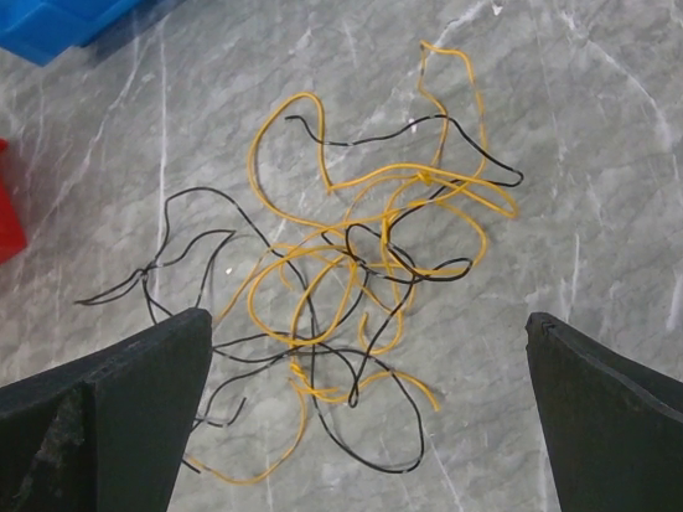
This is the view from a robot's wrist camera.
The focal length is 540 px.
The 3D distance between pixel x=361, y=32 and pixel x=154, y=92 comes to 0.136 metres.
Pixel x=305, y=391 is at a depth of 0.277 metres.
Pixel x=472, y=81 has a depth from the camera of 0.269 metres.
